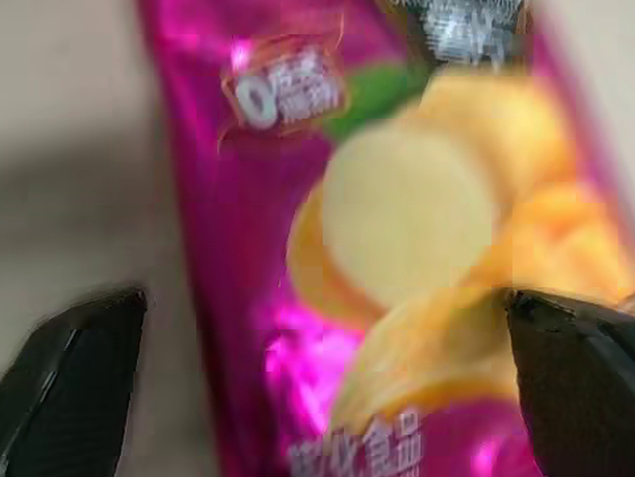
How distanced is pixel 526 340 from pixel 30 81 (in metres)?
0.10

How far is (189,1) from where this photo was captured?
0.11m

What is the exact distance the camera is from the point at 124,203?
0.10 metres

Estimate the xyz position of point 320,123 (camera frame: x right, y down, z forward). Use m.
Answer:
(0.000, -0.022, 0.100)

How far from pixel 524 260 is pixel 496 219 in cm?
1.0

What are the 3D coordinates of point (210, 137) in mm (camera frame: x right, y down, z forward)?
(-21, -19, 100)

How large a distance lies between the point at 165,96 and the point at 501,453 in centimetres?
9.7

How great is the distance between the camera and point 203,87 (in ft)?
0.34

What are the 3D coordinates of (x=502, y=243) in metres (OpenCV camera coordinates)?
(0.037, 0.001, 0.108)

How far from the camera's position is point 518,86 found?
12.1 cm

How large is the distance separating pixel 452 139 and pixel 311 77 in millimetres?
31

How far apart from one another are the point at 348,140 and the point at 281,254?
0.03 meters

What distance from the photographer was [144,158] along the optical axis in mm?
101

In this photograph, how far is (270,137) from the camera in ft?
0.32

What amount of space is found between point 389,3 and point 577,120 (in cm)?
5.4

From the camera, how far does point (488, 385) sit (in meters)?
0.10

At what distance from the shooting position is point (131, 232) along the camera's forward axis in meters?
0.10

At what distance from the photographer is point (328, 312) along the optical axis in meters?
0.09
